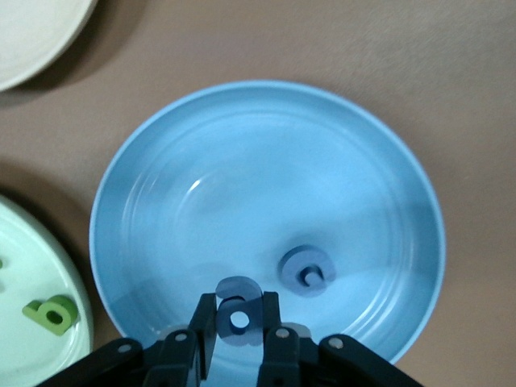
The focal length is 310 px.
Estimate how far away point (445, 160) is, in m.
0.180
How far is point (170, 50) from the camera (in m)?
0.177
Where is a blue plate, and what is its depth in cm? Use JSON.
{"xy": [244, 172], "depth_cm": 18.4}
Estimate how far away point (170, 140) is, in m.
0.177
